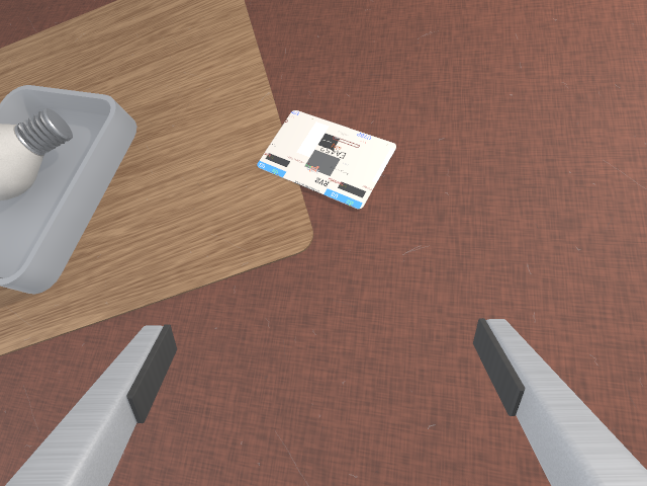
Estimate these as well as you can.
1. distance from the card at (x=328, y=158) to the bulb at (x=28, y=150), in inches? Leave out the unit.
8.6
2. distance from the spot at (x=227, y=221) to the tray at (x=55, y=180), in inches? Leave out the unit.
6.3
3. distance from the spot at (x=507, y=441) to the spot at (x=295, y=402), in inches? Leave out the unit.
4.3
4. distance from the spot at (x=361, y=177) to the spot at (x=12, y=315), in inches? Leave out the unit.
10.4
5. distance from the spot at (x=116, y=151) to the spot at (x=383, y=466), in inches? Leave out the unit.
11.3
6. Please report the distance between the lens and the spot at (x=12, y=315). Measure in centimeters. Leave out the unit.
26.6
